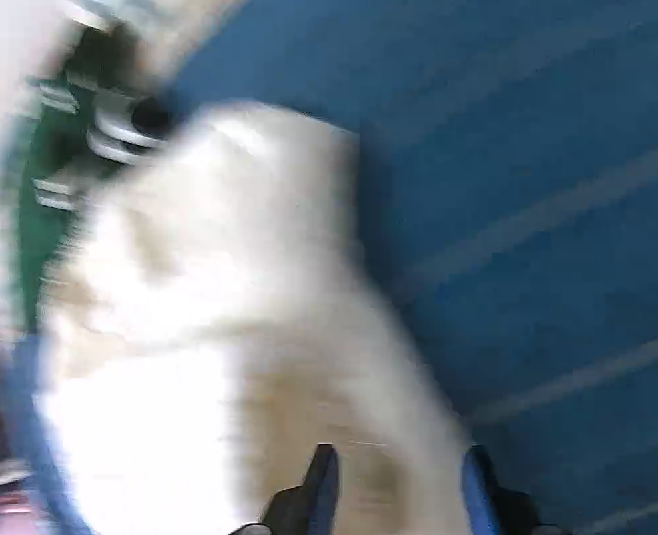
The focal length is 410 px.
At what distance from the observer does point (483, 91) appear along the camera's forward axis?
0.464 ft

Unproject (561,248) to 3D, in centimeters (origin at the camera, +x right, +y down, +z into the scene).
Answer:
(7.5, -0.9, 12.1)

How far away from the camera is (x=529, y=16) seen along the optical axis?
0.13 metres

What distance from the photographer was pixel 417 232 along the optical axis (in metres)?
0.15

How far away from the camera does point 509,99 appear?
0.443 ft

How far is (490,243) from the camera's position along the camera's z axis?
0.448 ft

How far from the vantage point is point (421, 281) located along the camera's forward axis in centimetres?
15.1

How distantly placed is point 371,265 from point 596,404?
99 mm

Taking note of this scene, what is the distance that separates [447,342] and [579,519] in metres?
0.08

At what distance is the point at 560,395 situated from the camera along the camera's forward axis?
11.6 centimetres

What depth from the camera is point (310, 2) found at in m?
0.20

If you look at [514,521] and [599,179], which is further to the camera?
[599,179]

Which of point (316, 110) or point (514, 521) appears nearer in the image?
point (514, 521)

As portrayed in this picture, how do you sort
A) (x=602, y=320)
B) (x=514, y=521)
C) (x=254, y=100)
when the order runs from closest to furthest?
(x=514, y=521) → (x=602, y=320) → (x=254, y=100)

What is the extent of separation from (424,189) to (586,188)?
60 millimetres

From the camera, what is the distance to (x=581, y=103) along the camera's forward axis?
11.9 cm

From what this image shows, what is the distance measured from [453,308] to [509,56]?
0.337 feet

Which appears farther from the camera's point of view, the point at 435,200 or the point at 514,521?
the point at 435,200

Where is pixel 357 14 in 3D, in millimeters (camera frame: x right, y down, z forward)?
(8, -130, 181)

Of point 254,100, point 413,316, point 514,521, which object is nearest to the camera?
point 514,521

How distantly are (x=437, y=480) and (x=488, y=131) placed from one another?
126mm

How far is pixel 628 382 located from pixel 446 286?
7.3 centimetres

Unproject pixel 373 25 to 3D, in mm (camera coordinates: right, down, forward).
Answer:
(16, -119, 175)
